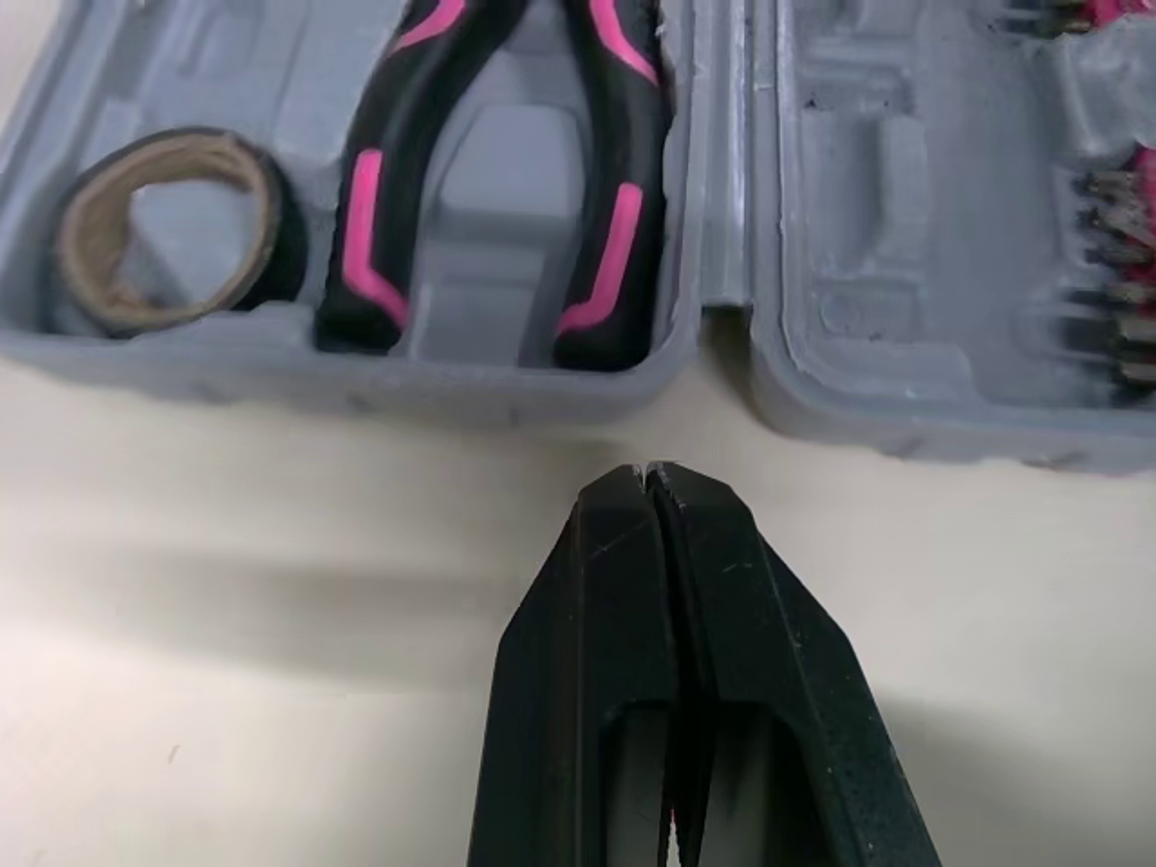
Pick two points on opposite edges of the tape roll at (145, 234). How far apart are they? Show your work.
Actual span ≈ 4.3 cm
Edge pixels: (52, 256), (293, 200)
Span in the image = √((293 - 52)² + (256 - 200)²) = 247 px
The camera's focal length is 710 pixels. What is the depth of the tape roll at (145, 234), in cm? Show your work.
Distance = focal length · actual span / span in the image = 710 · 4.3 / 247 = 12.4 cm
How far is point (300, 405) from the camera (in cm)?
12.2
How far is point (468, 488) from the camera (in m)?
0.121
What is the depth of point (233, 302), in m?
0.121
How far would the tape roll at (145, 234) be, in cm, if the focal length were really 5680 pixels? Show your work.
Distance = focal length · actual span / span in the image = 5680 · 4.3 / 247 = 98.9 cm
